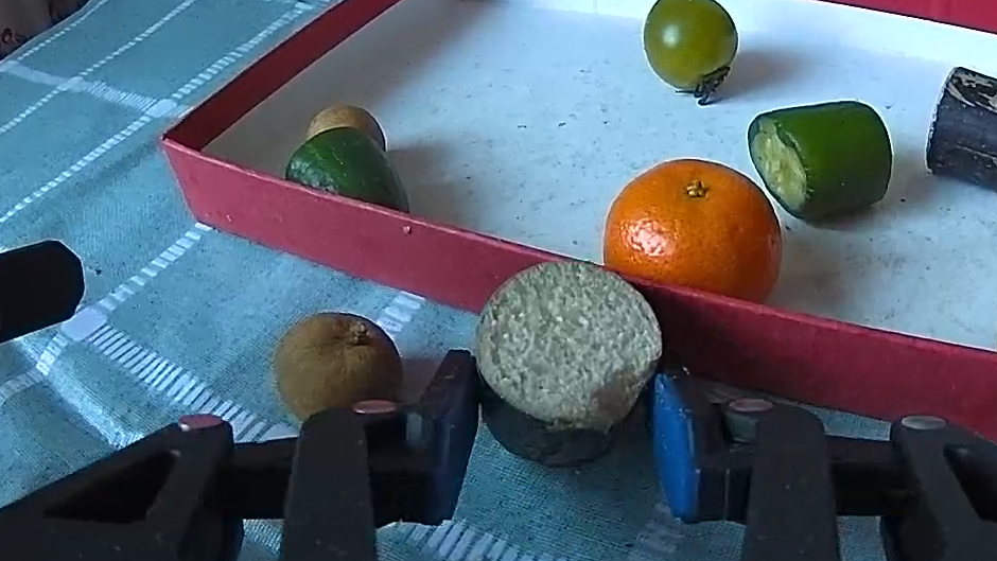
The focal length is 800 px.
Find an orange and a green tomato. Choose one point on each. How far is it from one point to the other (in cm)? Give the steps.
Orange: at (694, 229), depth ≈ 17.6 cm
Green tomato: at (688, 38), depth ≈ 26.6 cm
Offset across the image ≈ 6.1 cm
Depth offset = 26.6 − 17.6 = 9.0 cm
Distance = √(offset across the image² + depth offset²) = √(6.1² + 9.0²) = 10.9 cm
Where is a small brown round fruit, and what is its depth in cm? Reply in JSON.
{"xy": [338, 365], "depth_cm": 16.7}
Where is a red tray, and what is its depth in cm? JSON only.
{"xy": [888, 365], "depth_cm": 15.0}
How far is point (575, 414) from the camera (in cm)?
13.2
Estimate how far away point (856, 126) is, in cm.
21.0
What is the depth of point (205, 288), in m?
0.224
